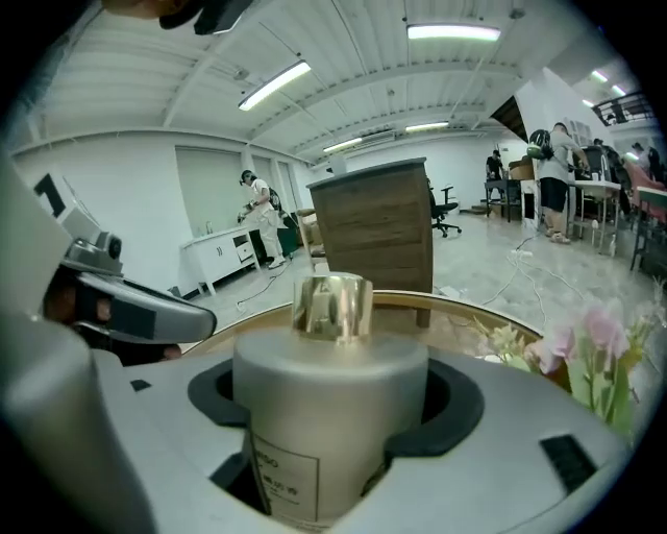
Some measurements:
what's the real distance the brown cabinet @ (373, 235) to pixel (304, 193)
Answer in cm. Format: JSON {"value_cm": 487}
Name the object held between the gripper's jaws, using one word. Bottle
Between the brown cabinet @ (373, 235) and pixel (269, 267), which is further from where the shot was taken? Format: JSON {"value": "pixel (269, 267)"}
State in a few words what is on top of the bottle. A shiny gold cap
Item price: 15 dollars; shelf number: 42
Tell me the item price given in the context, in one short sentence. The item price is 15 dollars.
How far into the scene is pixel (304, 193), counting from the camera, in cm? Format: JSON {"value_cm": 484}
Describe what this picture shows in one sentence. A gripper holds a bottle with a shiny gold cap above a round table, with pink flowers nearby and people working in a large white room behind.
